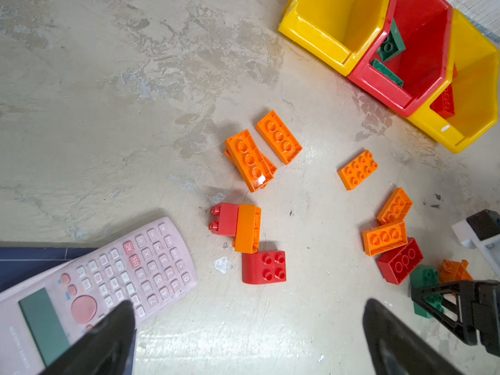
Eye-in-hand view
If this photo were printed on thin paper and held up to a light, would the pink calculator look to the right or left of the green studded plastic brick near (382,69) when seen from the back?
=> right
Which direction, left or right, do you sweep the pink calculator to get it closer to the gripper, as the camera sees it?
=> right
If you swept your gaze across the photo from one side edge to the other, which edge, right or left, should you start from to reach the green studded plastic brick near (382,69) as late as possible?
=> left
